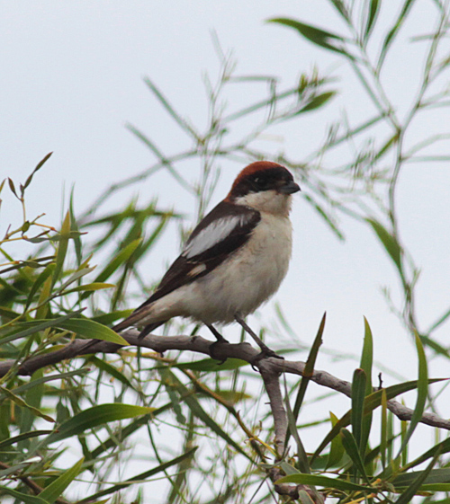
Which would the camera see as farther away: the spot at pixel x=36, y=368 or the green leaf at pixel x=308, y=372?
The spot at pixel x=36, y=368
The spot at pixel x=163, y=374 vs the narrow willow leaf at pixel x=368, y=384: is the first one farther from the camera?
Yes
Report the depth value at the spot at pixel x=301, y=95.
Approximately 1.041 metres
What depth does the camera see the spot at pixel x=90, y=329 at?
Approximately 0.718 metres
